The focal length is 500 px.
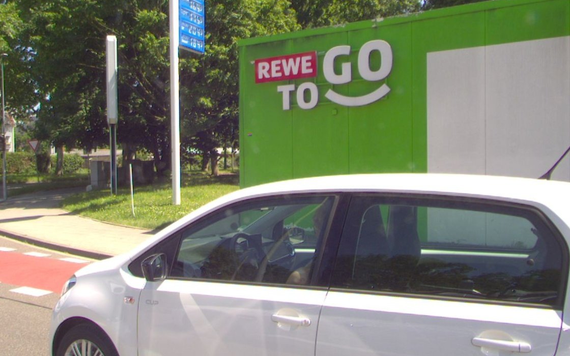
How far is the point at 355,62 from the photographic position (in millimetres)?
9240

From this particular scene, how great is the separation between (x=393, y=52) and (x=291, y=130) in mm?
2277

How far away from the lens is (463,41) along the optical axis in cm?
852

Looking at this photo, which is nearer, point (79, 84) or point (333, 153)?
point (333, 153)

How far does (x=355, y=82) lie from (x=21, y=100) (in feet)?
130

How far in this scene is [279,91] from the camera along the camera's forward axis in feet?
32.1

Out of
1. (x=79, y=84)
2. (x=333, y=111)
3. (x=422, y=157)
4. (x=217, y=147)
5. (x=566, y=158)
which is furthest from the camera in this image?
(x=217, y=147)

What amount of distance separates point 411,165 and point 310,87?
225cm

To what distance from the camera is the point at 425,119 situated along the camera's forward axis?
8830 mm

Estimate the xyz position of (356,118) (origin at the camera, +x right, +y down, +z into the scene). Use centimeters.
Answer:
(126, -103, 926)

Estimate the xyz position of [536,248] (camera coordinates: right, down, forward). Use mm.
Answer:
(1356, 370, 2976)

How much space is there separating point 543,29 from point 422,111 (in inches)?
79.1

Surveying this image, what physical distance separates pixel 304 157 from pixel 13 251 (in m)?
5.72

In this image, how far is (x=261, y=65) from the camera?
989 centimetres

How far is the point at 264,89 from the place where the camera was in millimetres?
10004

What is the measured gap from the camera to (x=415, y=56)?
881 cm

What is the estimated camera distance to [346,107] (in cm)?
932

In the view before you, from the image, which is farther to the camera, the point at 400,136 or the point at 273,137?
the point at 273,137

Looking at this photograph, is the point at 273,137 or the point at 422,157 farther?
the point at 273,137

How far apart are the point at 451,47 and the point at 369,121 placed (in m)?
1.73

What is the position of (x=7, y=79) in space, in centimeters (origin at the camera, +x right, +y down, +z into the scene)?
(-2452, -841, 4113)

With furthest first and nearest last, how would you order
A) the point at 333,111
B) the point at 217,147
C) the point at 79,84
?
1. the point at 217,147
2. the point at 79,84
3. the point at 333,111

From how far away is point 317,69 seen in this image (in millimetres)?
9402
